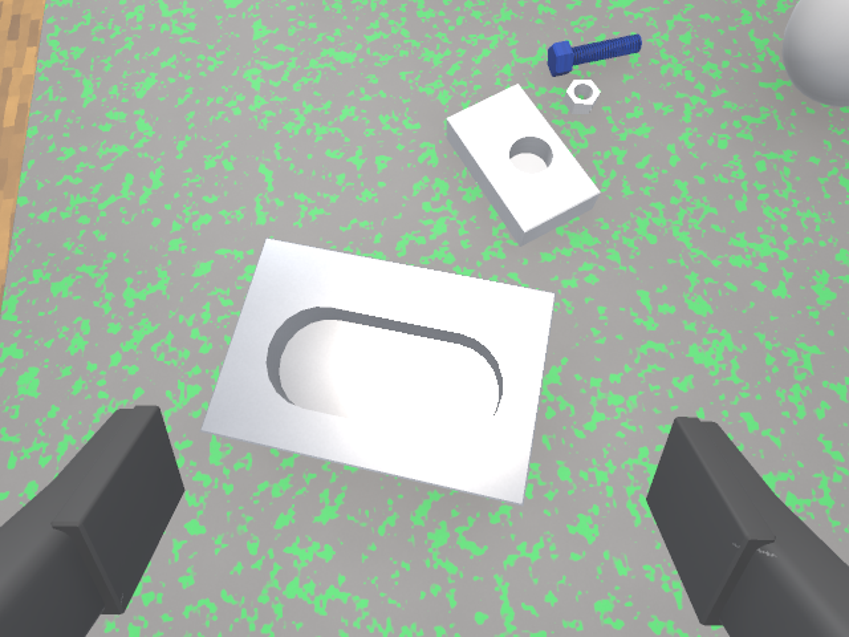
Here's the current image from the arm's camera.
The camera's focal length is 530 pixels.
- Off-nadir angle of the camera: 18°
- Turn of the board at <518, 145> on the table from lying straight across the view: 61°
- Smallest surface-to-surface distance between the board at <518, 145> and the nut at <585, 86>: 2 centimetres
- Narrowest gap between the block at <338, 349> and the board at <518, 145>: 4 centimetres
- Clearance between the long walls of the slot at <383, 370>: 3 centimetres
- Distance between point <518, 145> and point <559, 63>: 5 centimetres
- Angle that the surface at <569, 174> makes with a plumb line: 90°
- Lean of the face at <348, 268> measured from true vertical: 90°
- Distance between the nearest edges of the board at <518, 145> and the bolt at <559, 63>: 2 centimetres
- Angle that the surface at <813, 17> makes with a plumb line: 14°
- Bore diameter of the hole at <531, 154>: 2 centimetres
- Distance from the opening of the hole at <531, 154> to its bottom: 1 centimetre
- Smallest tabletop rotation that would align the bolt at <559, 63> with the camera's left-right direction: 12°
